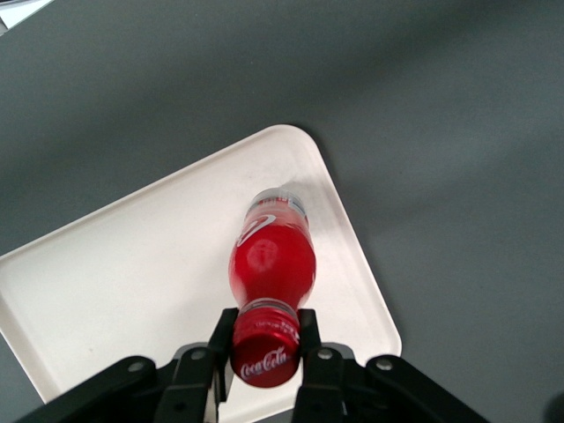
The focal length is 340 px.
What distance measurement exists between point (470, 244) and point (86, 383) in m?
0.322

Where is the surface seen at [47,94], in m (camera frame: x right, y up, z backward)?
(-0.219, 0.107, -0.308)

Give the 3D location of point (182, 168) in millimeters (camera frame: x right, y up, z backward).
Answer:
(-96, 40, -316)

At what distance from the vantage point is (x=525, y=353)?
1.111 ft

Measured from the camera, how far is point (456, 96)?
11.65 inches

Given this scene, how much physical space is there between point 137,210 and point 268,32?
20.2 centimetres

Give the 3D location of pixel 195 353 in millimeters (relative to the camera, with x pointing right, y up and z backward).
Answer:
(-30, -46, -110)

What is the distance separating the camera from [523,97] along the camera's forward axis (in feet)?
0.965

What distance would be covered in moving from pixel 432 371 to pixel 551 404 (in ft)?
0.418

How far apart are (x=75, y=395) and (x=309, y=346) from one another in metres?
0.070

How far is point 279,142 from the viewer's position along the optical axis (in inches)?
12.08

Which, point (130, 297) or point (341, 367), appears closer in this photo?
point (341, 367)

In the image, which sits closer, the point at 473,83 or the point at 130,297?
the point at 473,83

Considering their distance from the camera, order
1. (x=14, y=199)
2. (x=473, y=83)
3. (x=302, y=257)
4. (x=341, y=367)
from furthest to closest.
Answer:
1. (x=14, y=199)
2. (x=473, y=83)
3. (x=302, y=257)
4. (x=341, y=367)

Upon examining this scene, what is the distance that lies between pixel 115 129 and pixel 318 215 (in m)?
0.204

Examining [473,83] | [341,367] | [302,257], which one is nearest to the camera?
[341,367]

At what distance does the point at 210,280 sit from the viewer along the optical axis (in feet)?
1.097

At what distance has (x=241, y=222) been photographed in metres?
0.322

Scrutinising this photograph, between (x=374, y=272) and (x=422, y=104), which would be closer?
(x=422, y=104)

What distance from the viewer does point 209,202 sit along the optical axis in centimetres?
32.0

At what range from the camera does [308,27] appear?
29.0 centimetres

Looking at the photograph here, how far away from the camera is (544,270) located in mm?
322

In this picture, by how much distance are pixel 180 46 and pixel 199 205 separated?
14.2 centimetres
